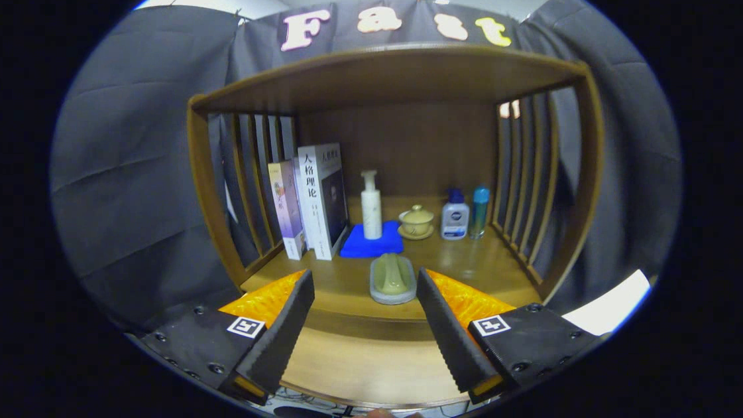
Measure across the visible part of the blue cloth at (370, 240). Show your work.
Physical size ≈ 12.7 cm
Edges: (345, 243), (400, 237)
Size in pixels = sqrt((400 - 345)^2 + (243 - 237)^2) = 55 px
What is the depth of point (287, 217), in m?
0.426
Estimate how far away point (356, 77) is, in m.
0.252
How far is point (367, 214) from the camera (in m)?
0.504
